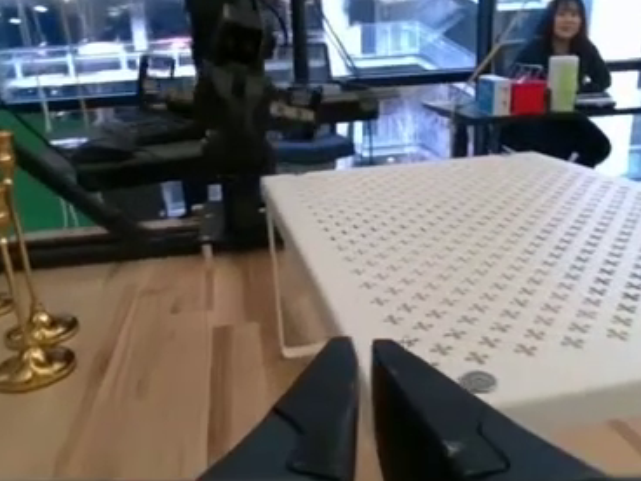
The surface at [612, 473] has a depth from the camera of 33.0 cm.
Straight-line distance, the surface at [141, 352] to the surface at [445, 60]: 376.6 cm.
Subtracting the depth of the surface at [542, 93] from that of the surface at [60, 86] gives 124.2 cm.
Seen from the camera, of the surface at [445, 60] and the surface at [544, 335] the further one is the surface at [445, 60].
